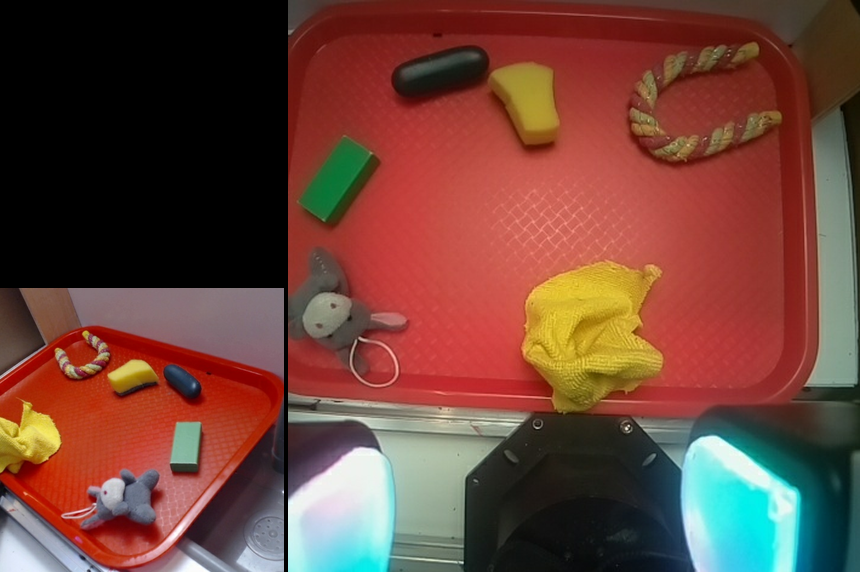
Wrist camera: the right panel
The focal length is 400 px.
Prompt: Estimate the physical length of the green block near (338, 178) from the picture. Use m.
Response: 0.062 m.

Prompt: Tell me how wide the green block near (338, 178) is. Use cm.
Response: 3.3 cm.

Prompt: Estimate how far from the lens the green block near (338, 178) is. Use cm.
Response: 28.9 cm.

